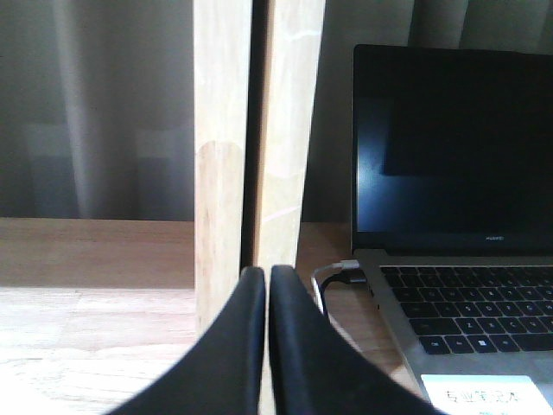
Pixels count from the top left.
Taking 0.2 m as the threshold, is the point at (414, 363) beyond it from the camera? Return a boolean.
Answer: true
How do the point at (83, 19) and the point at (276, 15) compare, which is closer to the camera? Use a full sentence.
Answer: Of the point at (276, 15) and the point at (83, 19), the one nearer the lens is the point at (276, 15).
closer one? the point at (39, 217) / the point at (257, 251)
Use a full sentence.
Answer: Of the two, the point at (39, 217) and the point at (257, 251), the one nearest the camera is the point at (257, 251).
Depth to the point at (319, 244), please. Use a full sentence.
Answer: From the viewpoint of this photo, the point at (319, 244) is 0.472 m away.
